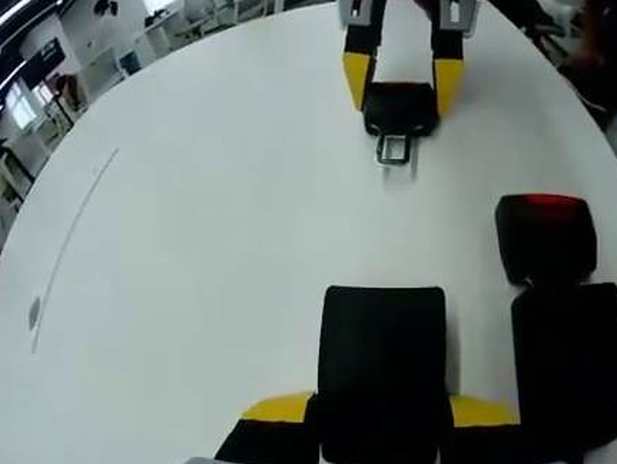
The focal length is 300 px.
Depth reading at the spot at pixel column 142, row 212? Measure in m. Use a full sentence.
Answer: The spot at pixel column 142, row 212 sits 0.249 m from the camera.
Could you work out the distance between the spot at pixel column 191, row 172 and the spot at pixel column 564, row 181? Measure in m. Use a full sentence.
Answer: The direct distance between the spot at pixel column 191, row 172 and the spot at pixel column 564, row 181 works out to 0.295 m.
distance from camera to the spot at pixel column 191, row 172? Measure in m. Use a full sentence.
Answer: The camera sees the spot at pixel column 191, row 172 at a depth of 0.256 m.
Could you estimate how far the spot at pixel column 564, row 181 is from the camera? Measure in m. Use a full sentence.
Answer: The depth at the spot at pixel column 564, row 181 is 0.150 m.
